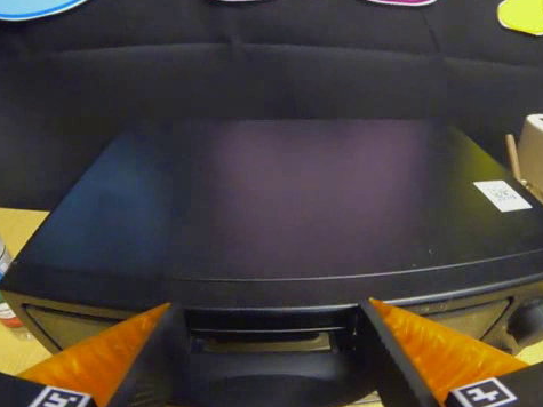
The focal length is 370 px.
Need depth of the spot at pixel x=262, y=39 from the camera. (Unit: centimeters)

about 45.0 cm

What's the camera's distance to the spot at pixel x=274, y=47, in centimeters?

about 46.0 cm

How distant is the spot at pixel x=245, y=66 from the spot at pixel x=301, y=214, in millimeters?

about 357 mm

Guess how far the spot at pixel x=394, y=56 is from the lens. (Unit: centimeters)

about 48.3 cm

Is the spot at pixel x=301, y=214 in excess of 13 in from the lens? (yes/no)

no

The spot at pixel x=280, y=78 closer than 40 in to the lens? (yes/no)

yes

